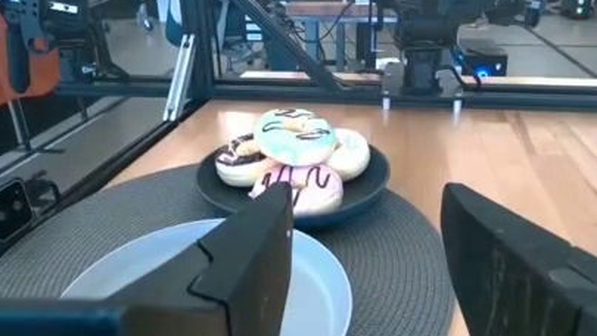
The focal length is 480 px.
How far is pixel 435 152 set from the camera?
58.4 centimetres

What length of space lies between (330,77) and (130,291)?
2.431 ft

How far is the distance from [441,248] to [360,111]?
36.5 centimetres

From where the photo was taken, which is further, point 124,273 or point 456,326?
point 124,273

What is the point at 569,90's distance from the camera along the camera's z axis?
2.431ft

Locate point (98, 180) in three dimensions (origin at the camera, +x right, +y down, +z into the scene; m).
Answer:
(-0.226, 0.013, 0.551)

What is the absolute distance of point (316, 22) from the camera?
220.2 centimetres

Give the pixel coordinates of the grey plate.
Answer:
(130, 271)

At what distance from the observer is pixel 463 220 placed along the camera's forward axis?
9.1cm

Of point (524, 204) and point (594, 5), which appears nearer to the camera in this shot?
point (524, 204)

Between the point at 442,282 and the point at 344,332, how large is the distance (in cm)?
11.0

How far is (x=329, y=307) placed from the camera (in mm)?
338

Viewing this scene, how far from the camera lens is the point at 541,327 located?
0.067 m

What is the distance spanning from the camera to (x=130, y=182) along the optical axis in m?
0.548

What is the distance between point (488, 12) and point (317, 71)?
315 mm

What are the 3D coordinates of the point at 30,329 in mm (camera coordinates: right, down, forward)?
(-20, 12, 36)

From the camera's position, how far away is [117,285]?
14.18 inches

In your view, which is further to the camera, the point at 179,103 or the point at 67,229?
the point at 179,103
